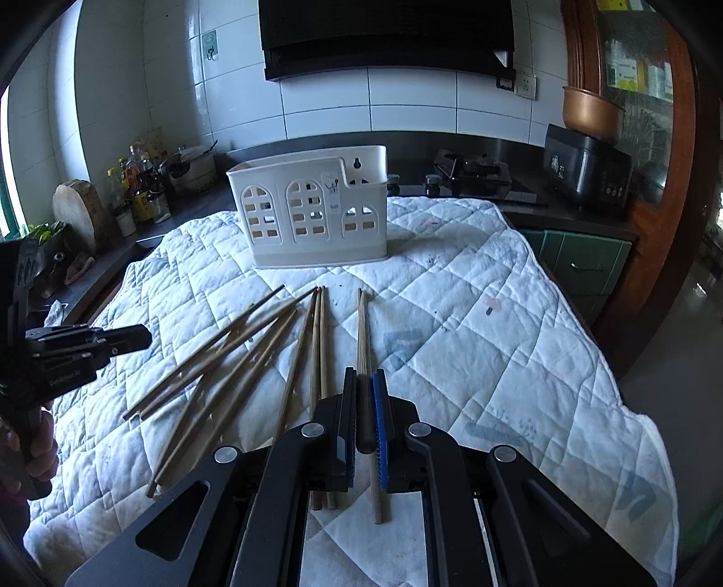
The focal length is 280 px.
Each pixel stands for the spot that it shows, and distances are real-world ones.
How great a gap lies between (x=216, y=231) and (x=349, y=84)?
2.494 ft

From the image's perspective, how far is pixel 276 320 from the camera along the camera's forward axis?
0.28 metres

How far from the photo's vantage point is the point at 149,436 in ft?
0.59

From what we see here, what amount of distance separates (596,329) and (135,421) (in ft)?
4.14

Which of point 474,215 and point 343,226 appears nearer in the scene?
point 343,226

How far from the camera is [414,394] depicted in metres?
0.21

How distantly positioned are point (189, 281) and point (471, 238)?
44.4cm

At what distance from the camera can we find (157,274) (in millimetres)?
402

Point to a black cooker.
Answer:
(583, 167)

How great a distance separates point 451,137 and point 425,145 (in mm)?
109

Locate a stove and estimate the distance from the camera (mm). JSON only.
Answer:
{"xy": [475, 174], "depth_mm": 710}

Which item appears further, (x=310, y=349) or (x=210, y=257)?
(x=210, y=257)

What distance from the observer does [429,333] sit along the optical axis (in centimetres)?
26.3

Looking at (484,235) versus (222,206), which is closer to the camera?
(484,235)

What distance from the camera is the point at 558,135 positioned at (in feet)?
1.89

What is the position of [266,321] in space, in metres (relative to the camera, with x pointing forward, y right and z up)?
(0.282, -0.098, -0.014)

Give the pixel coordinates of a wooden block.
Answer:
(79, 212)

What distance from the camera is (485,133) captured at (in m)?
0.86

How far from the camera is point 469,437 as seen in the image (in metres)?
0.18

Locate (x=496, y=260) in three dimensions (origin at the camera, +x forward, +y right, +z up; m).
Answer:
(0.351, 0.189, 0.065)
